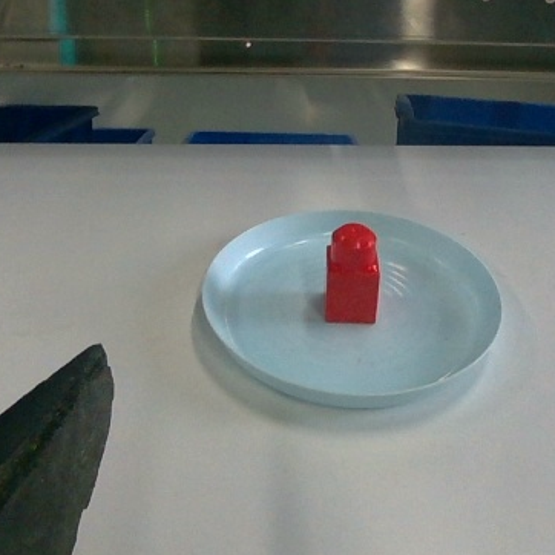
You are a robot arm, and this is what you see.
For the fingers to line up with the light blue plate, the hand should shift 3.4 cm left.
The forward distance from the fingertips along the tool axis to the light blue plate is 21.2 cm.
